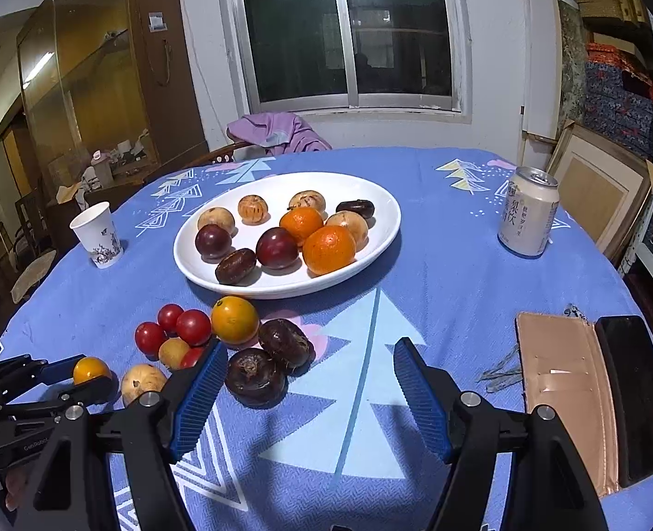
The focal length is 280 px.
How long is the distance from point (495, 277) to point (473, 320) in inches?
2.72

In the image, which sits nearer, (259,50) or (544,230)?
(544,230)

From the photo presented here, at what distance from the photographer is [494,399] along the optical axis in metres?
0.154

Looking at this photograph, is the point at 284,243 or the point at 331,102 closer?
the point at 284,243

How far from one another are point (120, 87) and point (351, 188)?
4.881 ft

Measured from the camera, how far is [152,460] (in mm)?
47

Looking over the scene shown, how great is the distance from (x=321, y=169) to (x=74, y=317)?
45.9 centimetres

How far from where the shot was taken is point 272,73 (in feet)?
4.102

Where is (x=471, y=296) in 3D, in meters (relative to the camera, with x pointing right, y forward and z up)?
(0.132, 0.234, -0.028)

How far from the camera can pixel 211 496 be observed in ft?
0.391

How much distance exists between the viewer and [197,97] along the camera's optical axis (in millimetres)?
1204

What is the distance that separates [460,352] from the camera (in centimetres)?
19.0

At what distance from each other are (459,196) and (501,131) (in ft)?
3.701

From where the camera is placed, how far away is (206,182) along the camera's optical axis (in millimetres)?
535

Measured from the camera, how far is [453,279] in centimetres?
25.4

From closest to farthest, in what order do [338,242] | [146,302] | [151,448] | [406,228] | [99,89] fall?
[151,448] → [338,242] → [146,302] → [406,228] → [99,89]

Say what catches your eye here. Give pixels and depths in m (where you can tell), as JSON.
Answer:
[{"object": "dark fruit", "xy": [256, 377], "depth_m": 0.170}, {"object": "drink can", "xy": [527, 213], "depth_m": 0.239}, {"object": "black phone", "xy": [636, 400]}, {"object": "purple garment", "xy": [278, 131], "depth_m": 1.033}]

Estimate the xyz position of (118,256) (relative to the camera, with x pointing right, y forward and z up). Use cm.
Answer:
(-31.2, 34.5, 1.5)
